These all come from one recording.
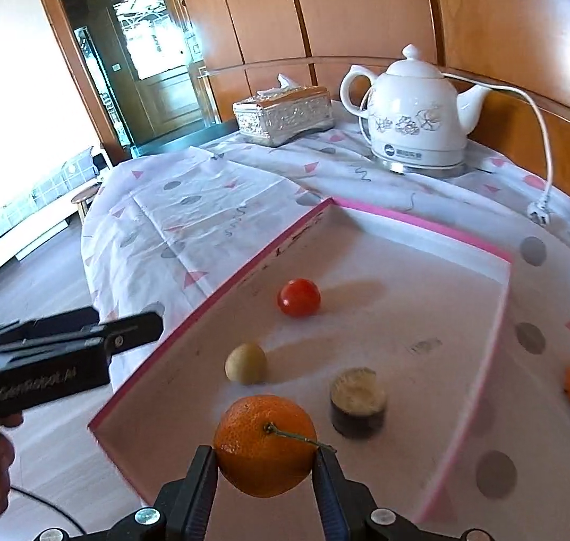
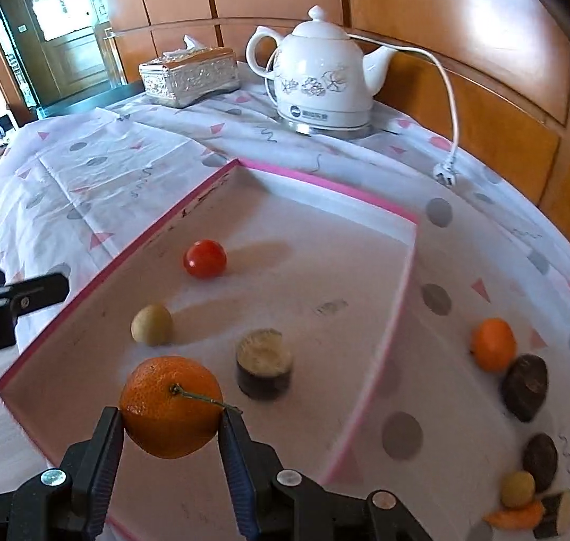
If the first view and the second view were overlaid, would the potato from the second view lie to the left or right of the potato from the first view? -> Left
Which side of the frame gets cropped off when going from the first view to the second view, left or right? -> Left
